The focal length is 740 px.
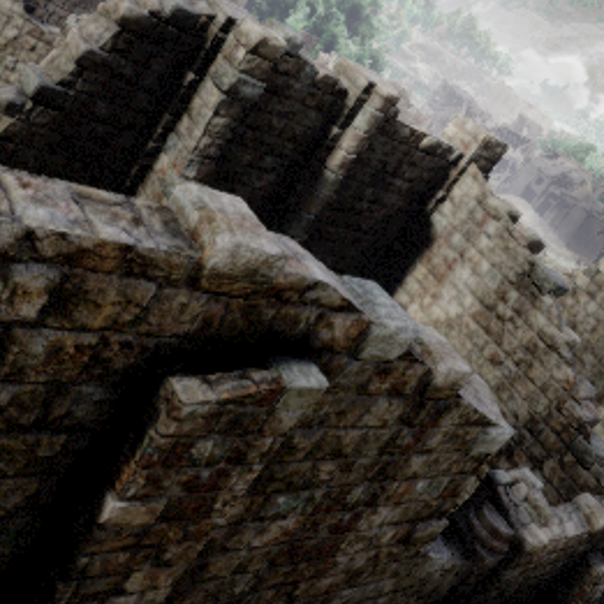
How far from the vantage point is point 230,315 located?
5501 millimetres

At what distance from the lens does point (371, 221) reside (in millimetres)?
20937

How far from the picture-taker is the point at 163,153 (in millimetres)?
15330

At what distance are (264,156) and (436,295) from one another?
690cm

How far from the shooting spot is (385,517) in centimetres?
987

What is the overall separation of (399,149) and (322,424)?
44.2 ft

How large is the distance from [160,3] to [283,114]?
13.4 ft

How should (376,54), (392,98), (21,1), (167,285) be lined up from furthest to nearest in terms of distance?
1. (376,54)
2. (21,1)
3. (392,98)
4. (167,285)

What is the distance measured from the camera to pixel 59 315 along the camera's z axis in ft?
15.3

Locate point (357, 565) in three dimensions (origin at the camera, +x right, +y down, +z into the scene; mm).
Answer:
(764, 3572, 10534)

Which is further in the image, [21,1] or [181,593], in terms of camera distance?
[21,1]

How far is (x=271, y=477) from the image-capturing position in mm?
7546

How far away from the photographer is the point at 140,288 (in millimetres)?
4844

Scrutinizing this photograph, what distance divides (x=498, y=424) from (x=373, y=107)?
32.4 feet

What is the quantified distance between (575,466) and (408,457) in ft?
34.9

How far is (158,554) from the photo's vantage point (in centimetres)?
653

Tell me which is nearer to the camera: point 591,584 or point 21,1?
point 591,584

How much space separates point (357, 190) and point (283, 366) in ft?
47.5

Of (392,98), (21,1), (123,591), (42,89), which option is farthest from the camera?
(21,1)

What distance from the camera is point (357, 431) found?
7833 mm

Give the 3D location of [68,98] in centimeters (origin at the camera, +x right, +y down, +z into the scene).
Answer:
(-447, -393, 1386)

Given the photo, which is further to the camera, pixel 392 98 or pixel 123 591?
pixel 392 98

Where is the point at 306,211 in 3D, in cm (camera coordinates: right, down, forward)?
(12, -233, 1848)
